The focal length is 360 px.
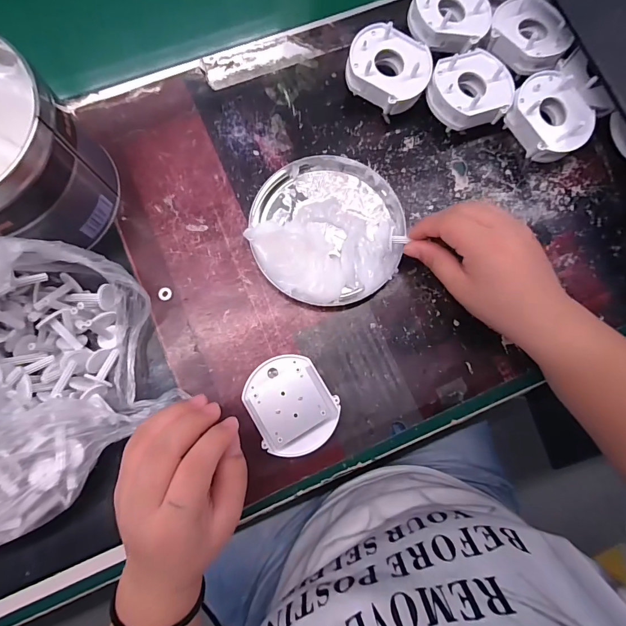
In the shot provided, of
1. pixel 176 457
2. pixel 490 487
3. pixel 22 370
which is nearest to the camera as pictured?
pixel 176 457

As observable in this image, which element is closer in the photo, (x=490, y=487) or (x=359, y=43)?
(x=359, y=43)

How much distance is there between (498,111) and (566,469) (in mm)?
697

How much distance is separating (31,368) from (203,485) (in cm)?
16.0

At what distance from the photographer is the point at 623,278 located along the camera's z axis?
1.056 feet

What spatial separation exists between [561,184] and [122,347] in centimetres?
40.5

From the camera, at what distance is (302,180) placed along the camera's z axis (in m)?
0.323

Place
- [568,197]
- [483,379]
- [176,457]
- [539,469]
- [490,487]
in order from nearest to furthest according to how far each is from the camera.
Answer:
[176,457], [483,379], [568,197], [490,487], [539,469]

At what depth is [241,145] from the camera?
327mm

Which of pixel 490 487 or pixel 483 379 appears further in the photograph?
pixel 490 487

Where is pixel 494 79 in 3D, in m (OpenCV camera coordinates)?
(0.156, -0.201, 0.314)

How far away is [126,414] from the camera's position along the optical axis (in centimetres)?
26.7

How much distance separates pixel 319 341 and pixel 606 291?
253 millimetres

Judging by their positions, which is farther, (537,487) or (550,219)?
(537,487)

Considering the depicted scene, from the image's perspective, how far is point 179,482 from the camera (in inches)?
7.77

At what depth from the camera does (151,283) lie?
299 mm

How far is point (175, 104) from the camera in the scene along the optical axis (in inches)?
12.99

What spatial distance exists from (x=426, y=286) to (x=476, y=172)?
0.118 meters

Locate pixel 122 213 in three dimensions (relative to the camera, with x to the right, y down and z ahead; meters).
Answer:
(-0.164, -0.085, 0.311)

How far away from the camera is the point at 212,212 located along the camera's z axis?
315mm

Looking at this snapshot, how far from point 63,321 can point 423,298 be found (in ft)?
0.937

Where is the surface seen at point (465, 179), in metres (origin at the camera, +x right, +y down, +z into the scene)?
(0.137, -0.121, 0.330)

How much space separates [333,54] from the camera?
0.346 meters
